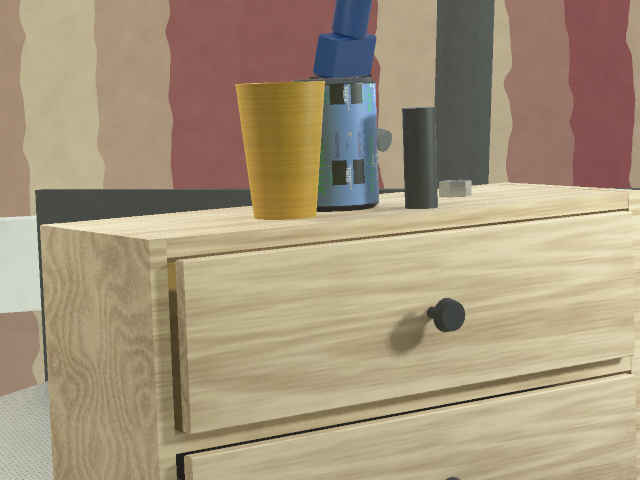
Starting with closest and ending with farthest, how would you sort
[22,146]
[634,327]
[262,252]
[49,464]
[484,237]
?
1. [262,252]
2. [484,237]
3. [634,327]
4. [49,464]
5. [22,146]

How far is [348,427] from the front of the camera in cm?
131.9

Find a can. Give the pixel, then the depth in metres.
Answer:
(348, 145), 1.387 metres

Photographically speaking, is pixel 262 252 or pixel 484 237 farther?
pixel 484 237

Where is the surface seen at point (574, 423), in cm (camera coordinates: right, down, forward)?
(22.1, 15.9, 145.4)

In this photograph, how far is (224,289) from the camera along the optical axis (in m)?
1.241

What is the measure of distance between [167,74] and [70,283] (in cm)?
268.0

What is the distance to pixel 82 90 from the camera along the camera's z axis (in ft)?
12.835

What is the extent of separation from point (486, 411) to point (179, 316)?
1.000 feet

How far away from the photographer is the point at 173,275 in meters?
1.428

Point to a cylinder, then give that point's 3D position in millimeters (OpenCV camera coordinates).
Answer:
[420, 157], at (83, -68, 1386)

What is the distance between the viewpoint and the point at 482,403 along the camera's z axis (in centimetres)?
139.3

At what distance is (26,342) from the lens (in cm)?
392.7

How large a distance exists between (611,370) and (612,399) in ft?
0.092

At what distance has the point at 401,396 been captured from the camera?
134.3 cm

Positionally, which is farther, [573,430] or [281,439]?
[573,430]

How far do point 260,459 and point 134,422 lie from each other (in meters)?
0.099

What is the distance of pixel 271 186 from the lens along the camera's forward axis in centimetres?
133.4

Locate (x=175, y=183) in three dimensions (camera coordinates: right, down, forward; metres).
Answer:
(-0.345, -0.135, 3.996)
